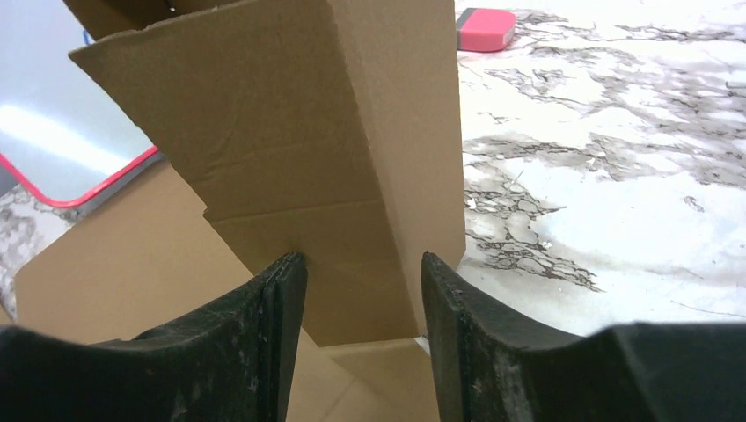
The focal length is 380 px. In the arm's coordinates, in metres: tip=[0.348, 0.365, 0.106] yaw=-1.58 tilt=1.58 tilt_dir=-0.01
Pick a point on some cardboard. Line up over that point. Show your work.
Cardboard: at (288, 96)
Going straight down, the gripper lands at: (361, 261)
Error right in the image ~ 0.003 m
Error up in the image ~ -0.001 m
Image right, in the arm's axes = (cos(yaw), sin(yaw)) = (cos(-1.58), sin(-1.58)) = (-0.009, -1.000)
Image up, in the arm's axes = (-sin(yaw), cos(yaw)) = (1.000, -0.009)
Move = error right * image right + error up * image up = 0.003 * (-0.009, -1.000) + (-0.001) * (1.000, -0.009) = (-0.001, -0.003) m
New position = tip + move = (0.348, 0.365) + (-0.001, -0.003) = (0.347, 0.362) m
Length of the move = sqrt((-0.001)**2 + (-0.003)**2) = 0.003 m
Lined up before the move (within 0.02 m)? 0.003 < 0.02, so yes
